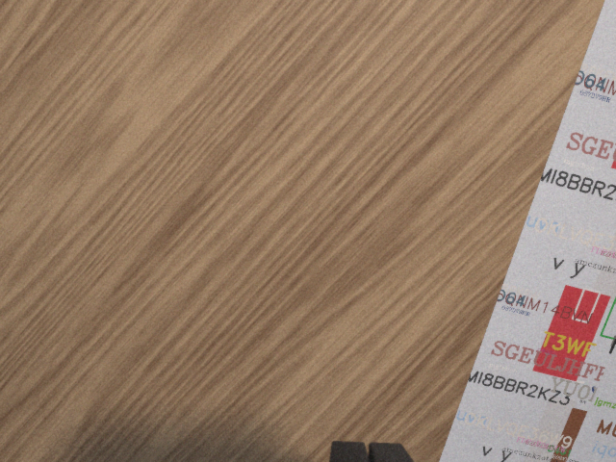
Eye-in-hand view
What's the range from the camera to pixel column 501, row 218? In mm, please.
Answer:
188
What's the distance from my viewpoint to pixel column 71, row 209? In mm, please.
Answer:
188
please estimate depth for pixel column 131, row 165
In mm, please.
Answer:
184
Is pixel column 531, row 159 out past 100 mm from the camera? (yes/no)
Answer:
Yes
